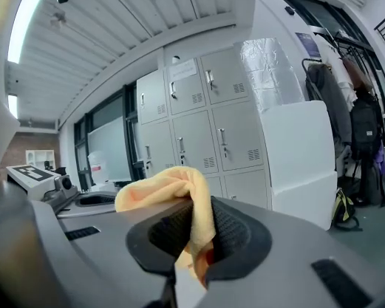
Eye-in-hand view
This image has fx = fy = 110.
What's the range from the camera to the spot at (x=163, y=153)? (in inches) roughly 33.5 in
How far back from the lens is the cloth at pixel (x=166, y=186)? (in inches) roughly 4.4 in
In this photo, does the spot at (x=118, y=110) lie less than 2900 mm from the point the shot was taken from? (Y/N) Y
